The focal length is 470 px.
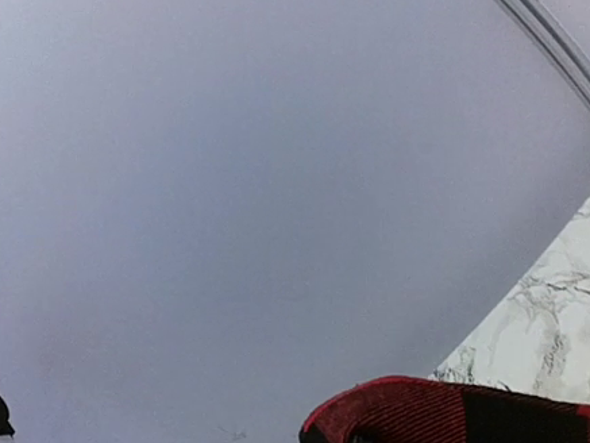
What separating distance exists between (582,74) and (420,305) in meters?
0.347

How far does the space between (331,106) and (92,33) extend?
0.296 meters

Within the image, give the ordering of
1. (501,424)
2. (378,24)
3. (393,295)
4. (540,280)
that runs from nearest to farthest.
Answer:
(501,424) < (540,280) < (378,24) < (393,295)

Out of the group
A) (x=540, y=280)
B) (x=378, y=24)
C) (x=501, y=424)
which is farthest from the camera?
(x=378, y=24)

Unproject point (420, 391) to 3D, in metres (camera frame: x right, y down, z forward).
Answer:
(0.028, 0.038, 0.097)

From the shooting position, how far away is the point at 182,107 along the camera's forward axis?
0.499m

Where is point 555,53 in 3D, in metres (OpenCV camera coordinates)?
(0.309, -0.205, 0.474)

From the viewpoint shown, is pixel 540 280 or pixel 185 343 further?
pixel 185 343

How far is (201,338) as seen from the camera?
53.5 cm

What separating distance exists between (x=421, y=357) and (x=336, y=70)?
13.78 inches

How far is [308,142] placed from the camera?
1.655ft

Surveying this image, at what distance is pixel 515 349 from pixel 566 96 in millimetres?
326

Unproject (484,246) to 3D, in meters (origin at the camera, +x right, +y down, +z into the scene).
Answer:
(0.222, 0.029, 0.517)

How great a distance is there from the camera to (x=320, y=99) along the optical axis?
49.8 centimetres

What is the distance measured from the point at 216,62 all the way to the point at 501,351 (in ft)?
1.383

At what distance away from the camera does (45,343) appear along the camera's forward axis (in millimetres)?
537

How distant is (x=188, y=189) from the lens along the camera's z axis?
1.678 feet

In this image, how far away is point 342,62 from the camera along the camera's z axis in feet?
1.618

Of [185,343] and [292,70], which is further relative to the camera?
[185,343]

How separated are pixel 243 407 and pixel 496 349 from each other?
0.313m

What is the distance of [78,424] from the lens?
55.3cm

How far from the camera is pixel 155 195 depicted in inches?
20.16
